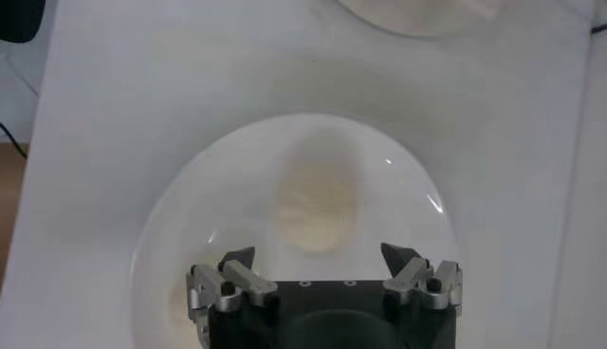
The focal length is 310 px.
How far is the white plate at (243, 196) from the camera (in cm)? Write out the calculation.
Physical size: about 28.1 cm
Opposite edges: (133, 266), (422, 168)
Size in pixels = sqrt((422 - 133)^2 + (266 - 168)^2) = 305 px
Distance from the camera = focal length * physical size / size in pixels = 310 * 28.1 / 305 = 28.6 cm
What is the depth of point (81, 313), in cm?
25.9
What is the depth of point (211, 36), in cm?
28.4
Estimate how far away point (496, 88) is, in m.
0.374
